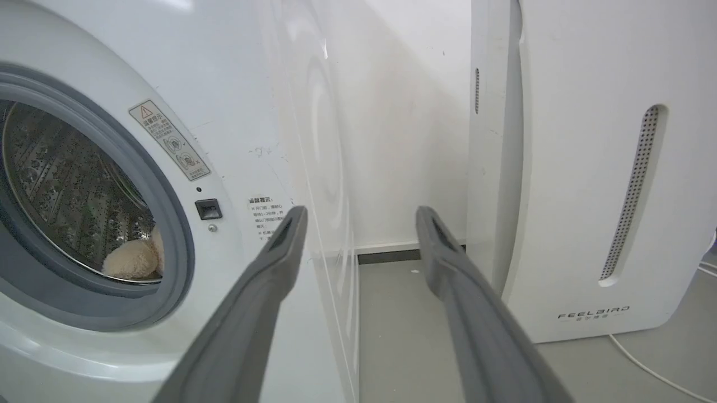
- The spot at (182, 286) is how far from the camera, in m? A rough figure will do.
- From where the picture was taken, the spot at (182, 286) is about 0.33 metres away.
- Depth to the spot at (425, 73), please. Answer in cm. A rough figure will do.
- Seen from the camera, the spot at (425, 73) lies at a depth of 68 centimetres.
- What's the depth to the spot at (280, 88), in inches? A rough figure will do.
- The camera is separated from the spot at (280, 88) by 9 inches.
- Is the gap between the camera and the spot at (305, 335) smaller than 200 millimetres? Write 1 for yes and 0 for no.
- 0
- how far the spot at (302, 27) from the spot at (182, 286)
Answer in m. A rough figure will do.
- distance from the spot at (302, 27) to the spot at (182, 286) is roughly 0.37 metres
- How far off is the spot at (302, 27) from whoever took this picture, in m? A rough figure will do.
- From the viewpoint of this photo, the spot at (302, 27) is 0.38 metres away.
